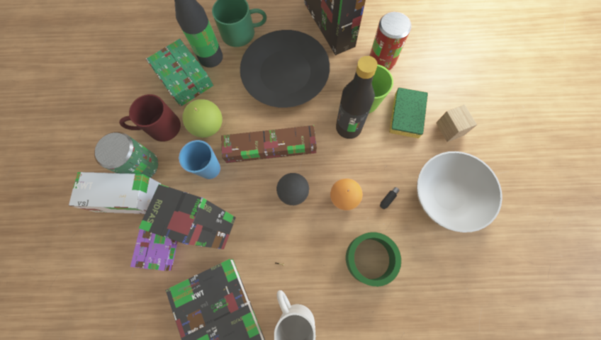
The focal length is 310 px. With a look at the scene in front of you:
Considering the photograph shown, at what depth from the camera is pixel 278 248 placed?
62.6 centimetres

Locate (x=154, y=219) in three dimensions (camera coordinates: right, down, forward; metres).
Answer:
(-0.209, 0.071, 0.441)

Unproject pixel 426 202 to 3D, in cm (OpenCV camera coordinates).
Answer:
(25.8, 6.8, 63.2)

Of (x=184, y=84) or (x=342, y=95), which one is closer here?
(x=342, y=95)

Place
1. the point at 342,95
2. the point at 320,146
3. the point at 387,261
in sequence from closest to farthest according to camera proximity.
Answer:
the point at 342,95 < the point at 387,261 < the point at 320,146

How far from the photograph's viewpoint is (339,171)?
668mm

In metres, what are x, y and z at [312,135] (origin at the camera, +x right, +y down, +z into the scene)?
(0.026, -0.073, 0.651)

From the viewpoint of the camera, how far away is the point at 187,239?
0.434 metres

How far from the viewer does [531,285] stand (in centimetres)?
59.3

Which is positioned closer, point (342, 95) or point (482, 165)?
point (342, 95)

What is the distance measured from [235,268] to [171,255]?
0.424ft

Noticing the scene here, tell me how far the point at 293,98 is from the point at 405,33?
0.884ft

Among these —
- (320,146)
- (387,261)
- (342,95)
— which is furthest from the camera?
(320,146)

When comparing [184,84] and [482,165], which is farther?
[184,84]

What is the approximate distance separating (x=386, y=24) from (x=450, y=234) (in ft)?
1.461

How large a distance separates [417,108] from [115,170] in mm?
631

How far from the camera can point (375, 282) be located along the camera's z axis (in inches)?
21.93

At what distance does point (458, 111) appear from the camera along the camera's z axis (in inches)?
25.13

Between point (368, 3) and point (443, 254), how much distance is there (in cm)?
63.3

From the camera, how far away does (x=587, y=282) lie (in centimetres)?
59.2

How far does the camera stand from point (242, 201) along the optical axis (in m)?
0.655

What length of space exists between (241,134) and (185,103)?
17.7cm

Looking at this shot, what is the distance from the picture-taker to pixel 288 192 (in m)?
0.593
